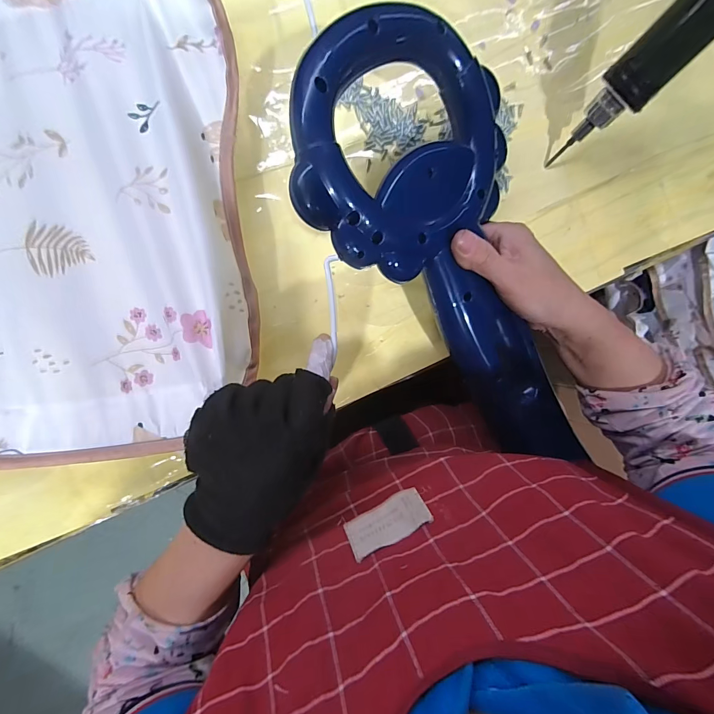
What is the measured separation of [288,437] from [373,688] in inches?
5.20

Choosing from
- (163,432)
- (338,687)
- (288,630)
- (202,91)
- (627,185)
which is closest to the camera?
(338,687)

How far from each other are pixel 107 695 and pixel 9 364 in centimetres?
25.4

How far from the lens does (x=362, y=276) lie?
338mm

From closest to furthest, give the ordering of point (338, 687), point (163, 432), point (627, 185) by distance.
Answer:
1. point (338, 687)
2. point (163, 432)
3. point (627, 185)

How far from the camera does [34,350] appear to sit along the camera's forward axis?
0.870 ft

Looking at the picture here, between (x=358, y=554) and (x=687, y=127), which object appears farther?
(x=687, y=127)

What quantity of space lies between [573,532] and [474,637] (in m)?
0.09

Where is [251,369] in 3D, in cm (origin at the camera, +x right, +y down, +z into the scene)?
(-8.4, 1.1, 28.8)

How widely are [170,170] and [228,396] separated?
169 mm

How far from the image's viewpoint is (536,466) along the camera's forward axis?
278mm

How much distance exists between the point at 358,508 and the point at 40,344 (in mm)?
271

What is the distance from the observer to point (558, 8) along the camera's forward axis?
1.172 feet

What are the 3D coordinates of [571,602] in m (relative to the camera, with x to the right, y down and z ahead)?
(0.111, 0.128, 0.184)

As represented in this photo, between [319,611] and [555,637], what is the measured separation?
0.14 meters

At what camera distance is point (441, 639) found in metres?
0.18

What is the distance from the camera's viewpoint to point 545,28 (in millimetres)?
357

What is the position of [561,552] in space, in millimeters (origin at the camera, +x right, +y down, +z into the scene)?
(120, 116, 210)

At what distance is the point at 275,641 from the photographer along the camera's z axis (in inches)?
8.80

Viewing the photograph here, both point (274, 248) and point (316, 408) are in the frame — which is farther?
point (274, 248)

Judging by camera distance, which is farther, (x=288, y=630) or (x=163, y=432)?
(x=163, y=432)

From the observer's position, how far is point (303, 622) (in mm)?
225

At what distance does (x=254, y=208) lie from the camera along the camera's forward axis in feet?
1.07
